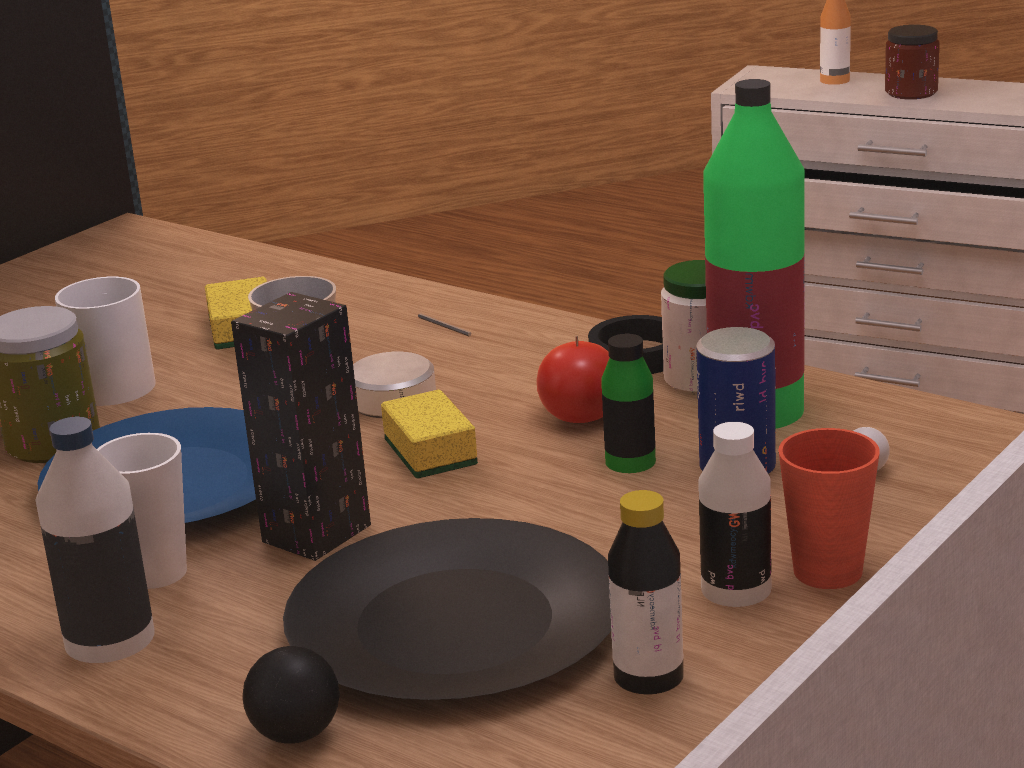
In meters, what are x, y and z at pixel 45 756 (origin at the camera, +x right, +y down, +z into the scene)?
(-0.597, 0.477, 2.352)

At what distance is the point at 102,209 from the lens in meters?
2.308

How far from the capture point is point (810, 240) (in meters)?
3.063

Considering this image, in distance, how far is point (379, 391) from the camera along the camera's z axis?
172.7 centimetres

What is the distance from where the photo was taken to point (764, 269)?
1602 millimetres

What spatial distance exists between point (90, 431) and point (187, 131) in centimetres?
265.0

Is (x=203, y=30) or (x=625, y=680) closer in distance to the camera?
(x=625, y=680)

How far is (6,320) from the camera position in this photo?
5.561 ft

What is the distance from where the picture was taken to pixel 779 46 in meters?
4.259

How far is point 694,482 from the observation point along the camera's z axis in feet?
5.204

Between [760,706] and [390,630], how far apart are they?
404 mm

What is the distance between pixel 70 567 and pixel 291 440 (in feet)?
0.679

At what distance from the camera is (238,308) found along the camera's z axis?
1.925 metres

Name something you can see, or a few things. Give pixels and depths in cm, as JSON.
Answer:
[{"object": "bottle", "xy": [758, 239], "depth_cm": 159.0}]

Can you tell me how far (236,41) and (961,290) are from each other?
5.501ft

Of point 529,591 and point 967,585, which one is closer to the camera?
point 967,585

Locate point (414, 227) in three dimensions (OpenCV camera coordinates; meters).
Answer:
(-0.216, -0.347, 4.071)
